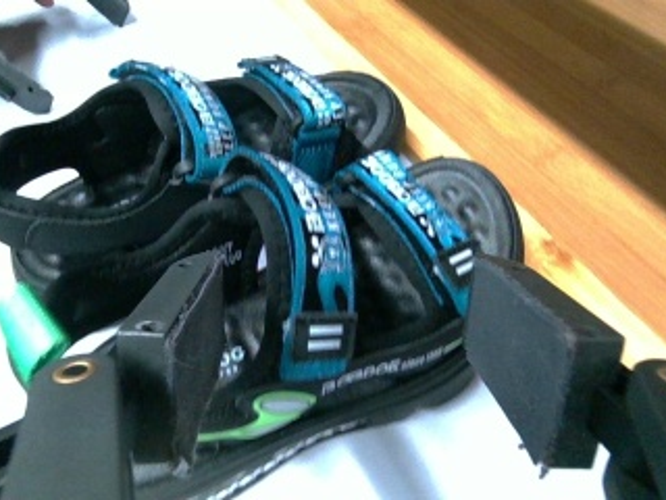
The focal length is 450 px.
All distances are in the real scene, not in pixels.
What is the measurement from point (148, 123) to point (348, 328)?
0.140 m

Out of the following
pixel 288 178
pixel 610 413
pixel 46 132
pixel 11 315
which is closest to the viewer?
pixel 610 413

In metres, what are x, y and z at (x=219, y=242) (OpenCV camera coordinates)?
(-0.036, -0.002, 0.141)

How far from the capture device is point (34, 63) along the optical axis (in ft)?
1.012

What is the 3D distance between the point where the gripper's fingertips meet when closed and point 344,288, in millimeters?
7

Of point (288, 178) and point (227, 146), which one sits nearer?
point (288, 178)

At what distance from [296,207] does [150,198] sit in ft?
0.213

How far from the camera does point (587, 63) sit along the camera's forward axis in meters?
0.264

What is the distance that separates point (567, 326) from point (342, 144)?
13.9cm

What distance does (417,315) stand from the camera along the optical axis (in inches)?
6.14

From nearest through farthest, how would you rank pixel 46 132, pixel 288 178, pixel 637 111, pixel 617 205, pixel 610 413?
1. pixel 610 413
2. pixel 288 178
3. pixel 46 132
4. pixel 617 205
5. pixel 637 111

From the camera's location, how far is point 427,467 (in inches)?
6.51

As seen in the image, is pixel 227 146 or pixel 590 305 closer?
pixel 227 146

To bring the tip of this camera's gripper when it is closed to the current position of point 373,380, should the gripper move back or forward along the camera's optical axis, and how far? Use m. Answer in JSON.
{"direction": "forward", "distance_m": 0.030}

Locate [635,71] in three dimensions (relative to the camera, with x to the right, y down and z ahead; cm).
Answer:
(16.5, -9.7, 25.8)

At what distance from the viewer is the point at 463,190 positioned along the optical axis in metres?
0.183

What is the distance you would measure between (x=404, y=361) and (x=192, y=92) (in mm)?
115

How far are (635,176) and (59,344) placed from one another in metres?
0.243

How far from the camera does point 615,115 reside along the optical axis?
24.2 centimetres

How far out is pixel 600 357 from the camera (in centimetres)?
6.8

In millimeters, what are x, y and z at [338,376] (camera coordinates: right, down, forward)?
(1, 36, 129)

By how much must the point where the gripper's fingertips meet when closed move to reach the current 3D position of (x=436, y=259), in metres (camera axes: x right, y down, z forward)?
(0.031, -0.004, 0.029)

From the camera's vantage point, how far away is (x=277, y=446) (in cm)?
14.8

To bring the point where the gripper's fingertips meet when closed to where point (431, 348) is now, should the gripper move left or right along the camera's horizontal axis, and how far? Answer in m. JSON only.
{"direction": "right", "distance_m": 0.030}

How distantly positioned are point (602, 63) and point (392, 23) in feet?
0.406

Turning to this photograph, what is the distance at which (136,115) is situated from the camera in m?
0.191

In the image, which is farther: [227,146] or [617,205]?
[617,205]
